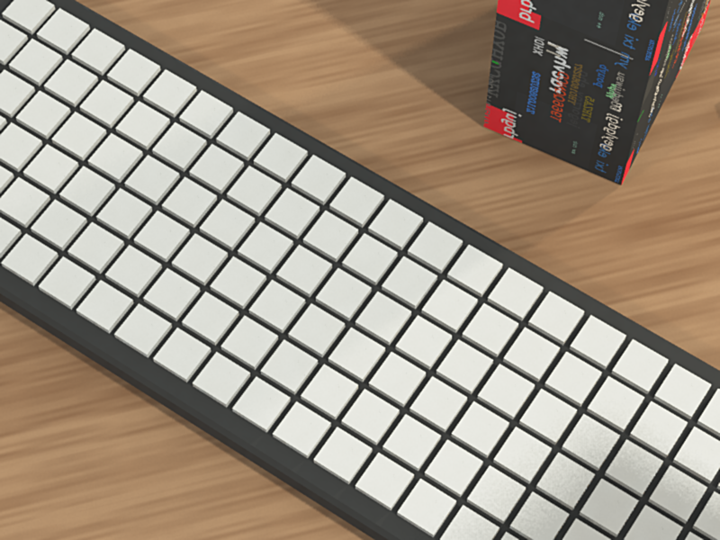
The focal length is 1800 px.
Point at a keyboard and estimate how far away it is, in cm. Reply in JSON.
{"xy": [329, 310], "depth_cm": 71.8}
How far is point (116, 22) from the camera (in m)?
0.802
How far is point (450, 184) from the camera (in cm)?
76.4
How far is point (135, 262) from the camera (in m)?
0.725
